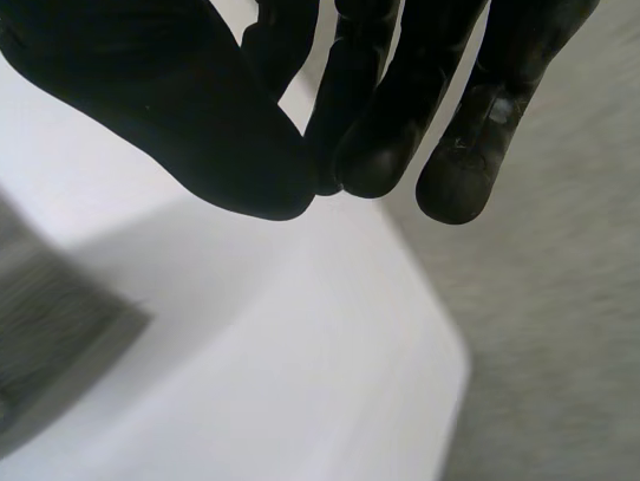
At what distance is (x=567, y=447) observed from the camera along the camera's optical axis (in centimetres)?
75.2

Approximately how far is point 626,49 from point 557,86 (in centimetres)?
7.6

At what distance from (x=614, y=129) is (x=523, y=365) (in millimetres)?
366

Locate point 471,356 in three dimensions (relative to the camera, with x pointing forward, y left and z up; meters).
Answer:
(0.760, -0.243, -0.185)

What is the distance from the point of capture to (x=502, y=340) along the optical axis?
0.73m

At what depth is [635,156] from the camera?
569mm

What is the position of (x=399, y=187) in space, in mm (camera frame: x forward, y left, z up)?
(706, -120, 80)

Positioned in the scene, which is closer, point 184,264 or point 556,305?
point 184,264

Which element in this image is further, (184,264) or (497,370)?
(497,370)

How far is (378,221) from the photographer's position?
72.3cm

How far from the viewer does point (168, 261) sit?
1.445ft

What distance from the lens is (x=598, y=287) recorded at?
0.64m

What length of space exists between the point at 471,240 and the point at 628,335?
0.788 ft

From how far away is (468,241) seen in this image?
0.69m

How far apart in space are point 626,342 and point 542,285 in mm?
131

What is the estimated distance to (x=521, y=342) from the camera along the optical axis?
71.6 cm

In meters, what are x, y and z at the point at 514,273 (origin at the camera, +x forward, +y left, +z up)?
(0.683, -0.280, -0.047)

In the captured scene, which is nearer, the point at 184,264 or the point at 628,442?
the point at 184,264

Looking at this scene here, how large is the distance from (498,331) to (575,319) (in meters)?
0.11

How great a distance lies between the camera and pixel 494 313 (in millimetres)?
717

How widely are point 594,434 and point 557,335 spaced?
0.578 ft
